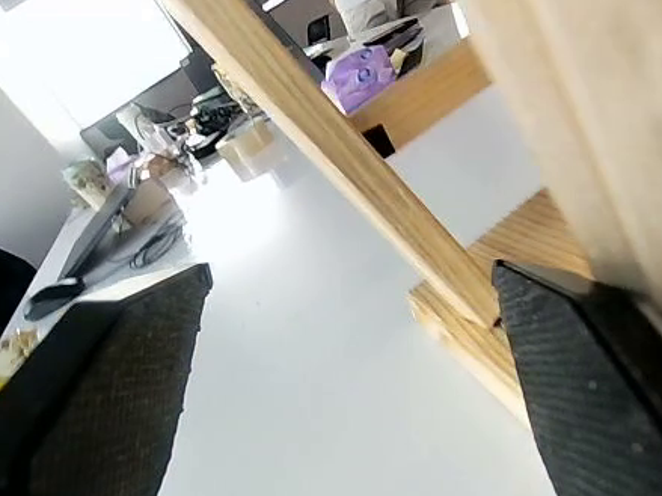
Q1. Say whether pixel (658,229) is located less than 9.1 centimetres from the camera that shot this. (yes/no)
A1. Yes.

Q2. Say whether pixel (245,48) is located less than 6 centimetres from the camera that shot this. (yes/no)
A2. No.

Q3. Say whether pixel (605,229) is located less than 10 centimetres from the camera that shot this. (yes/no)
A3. Yes.

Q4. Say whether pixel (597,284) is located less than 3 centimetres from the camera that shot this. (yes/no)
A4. No.

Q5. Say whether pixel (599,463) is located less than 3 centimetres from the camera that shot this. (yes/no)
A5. No.

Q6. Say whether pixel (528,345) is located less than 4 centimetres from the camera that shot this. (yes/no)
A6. No.

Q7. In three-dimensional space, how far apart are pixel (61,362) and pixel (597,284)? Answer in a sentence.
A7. The 3D distance between pixel (61,362) and pixel (597,284) comes to 8.0 centimetres.

